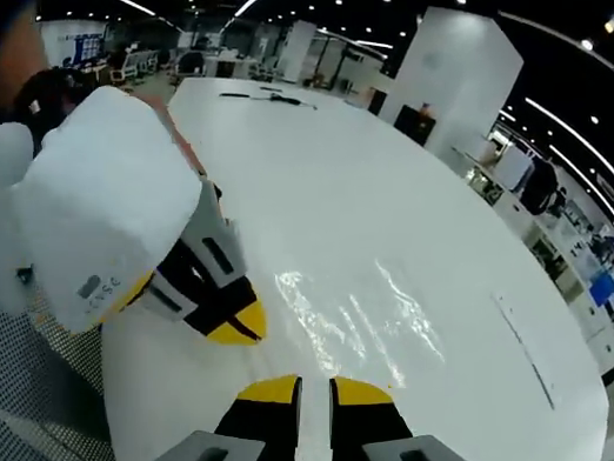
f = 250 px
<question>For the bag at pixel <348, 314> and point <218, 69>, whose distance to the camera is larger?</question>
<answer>That would be point <218, 69>.</answer>
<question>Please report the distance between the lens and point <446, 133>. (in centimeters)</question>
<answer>Somewhere near 193.1 centimeters.</answer>
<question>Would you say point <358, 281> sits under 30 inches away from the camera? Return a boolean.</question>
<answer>true</answer>
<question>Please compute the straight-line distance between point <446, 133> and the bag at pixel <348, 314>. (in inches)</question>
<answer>Best guess: 91.6 inches.</answer>
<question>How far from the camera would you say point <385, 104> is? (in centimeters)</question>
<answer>Maybe 224.6 centimeters.</answer>
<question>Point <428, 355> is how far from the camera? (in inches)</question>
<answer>9.2 inches, roughly.</answer>
